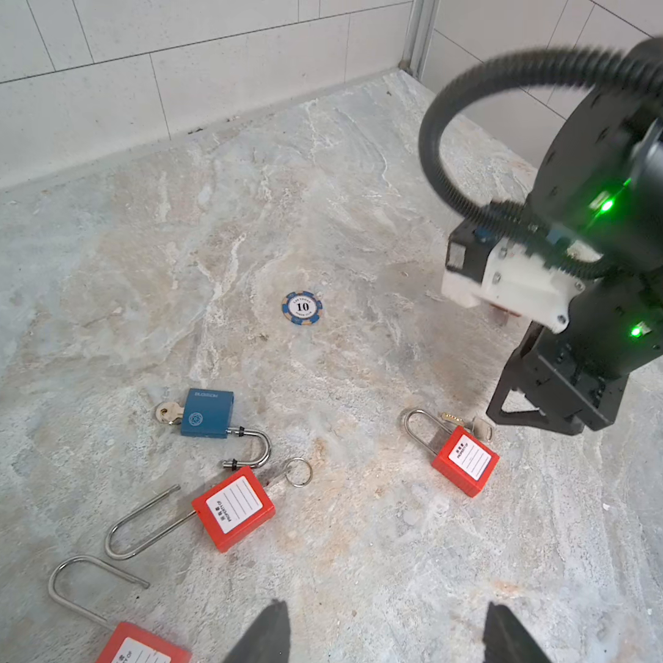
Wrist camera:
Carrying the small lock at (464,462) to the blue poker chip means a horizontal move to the left in the frame.
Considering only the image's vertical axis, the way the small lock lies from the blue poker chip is down.
